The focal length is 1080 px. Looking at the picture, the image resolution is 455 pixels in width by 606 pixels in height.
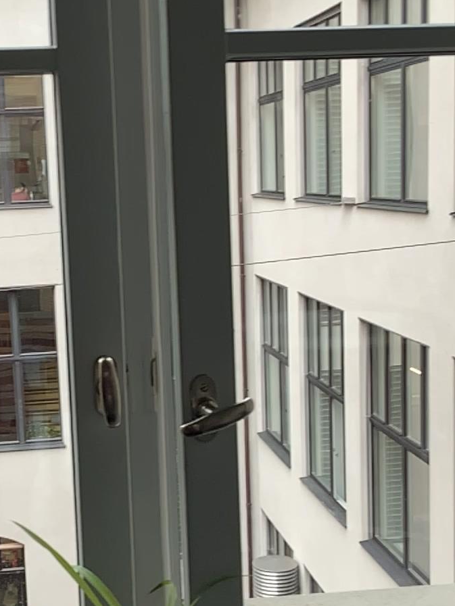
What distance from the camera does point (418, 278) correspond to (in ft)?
10.2

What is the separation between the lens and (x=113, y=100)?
3.78ft

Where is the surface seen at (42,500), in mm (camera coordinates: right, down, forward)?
(-460, 494, 2654)

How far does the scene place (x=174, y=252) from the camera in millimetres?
1049

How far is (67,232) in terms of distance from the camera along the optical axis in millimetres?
1138

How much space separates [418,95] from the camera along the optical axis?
10.3ft

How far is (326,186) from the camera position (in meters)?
3.51

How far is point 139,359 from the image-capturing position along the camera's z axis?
47.0 inches

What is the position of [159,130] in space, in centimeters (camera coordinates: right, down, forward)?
(-7, -18, 112)

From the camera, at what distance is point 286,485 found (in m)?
2.67

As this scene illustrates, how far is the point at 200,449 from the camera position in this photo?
1.07m
